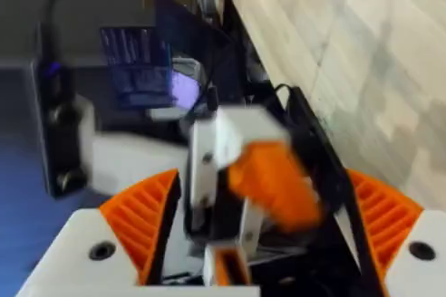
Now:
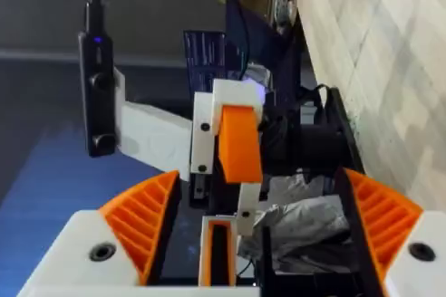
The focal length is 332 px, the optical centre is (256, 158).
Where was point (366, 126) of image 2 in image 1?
[341, 125]
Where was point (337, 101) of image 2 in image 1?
[302, 101]
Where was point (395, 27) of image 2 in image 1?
[366, 29]
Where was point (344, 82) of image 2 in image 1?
[306, 81]
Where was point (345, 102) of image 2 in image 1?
[311, 101]
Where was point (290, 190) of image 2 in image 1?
hidden
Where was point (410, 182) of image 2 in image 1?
[403, 181]
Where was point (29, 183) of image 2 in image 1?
out of view
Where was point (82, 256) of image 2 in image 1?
on the gripper
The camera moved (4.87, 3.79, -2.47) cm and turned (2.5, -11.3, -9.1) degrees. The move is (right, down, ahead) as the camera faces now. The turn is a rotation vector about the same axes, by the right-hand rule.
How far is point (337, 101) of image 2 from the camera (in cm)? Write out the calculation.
Same point in image 1: (302, 101)
Lens distortion: small
With the camera's turn undone = (302, 101) rotated by (-2.5, 11.3, 9.1) degrees = (379, 127)
Parallax in x = 379 - 337 = 42 px
Pixels from centre = 379 - 256 = 123 px
Depth = (focal length × move right - pixels from centre × move ahead) / parallax = (332 × 4.87 - 123 × (-2.47)) / 42 = (1616.84 - (-303.81)) / 42 = 1920.65 / 42 = 45.7 cm
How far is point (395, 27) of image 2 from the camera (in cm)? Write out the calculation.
Same point in image 1: (366, 29)
Lens distortion: small
With the camera's turn undone = (366, 29) rotated by (-2.5, 11.3, 9.1) degrees = (462, 60)
Parallax in x = 462 - 395 = 67 px
Pixels from centre = 462 - 256 = 206 px
Depth = (focal length × move right - pixels from centre × move ahead) / parallax = (332 × 4.87 - 206 × (-2.47)) / 67 = (1616.84 - (-508.82)) / 67 = 2125.66 / 67 = 31.7 cm
